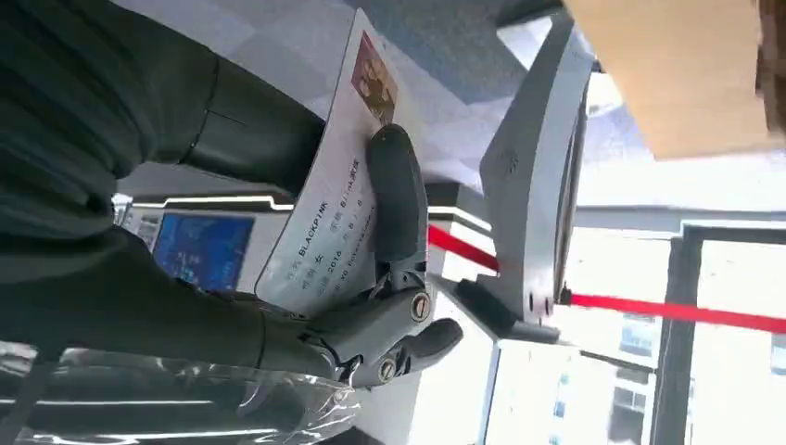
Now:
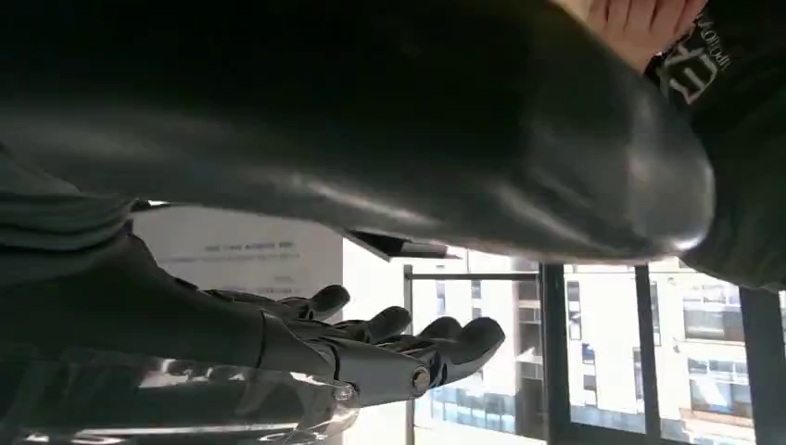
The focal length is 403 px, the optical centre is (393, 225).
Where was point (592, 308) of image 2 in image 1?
[725, 428]
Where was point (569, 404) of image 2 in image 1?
out of view
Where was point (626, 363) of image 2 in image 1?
out of view
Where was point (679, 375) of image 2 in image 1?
out of view
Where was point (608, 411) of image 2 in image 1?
out of view
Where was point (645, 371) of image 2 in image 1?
out of view
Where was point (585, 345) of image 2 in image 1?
out of view
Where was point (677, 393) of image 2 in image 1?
out of view
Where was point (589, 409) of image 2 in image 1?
out of view
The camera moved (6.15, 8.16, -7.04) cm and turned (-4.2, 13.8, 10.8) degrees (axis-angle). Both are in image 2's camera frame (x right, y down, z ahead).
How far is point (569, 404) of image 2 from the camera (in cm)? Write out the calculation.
Same point in image 1: out of view, so can't triangulate
Estimated depth ≈ 310.3 cm
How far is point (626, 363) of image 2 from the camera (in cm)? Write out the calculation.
Same point in image 1: out of view, so can't triangulate
Estimated depth ≈ 297.1 cm
